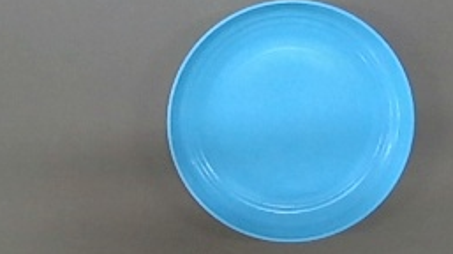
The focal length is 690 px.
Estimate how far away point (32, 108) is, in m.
0.567
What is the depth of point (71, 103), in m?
0.566
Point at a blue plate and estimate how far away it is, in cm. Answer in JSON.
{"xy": [291, 106], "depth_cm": 56.1}
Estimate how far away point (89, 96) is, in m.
0.566
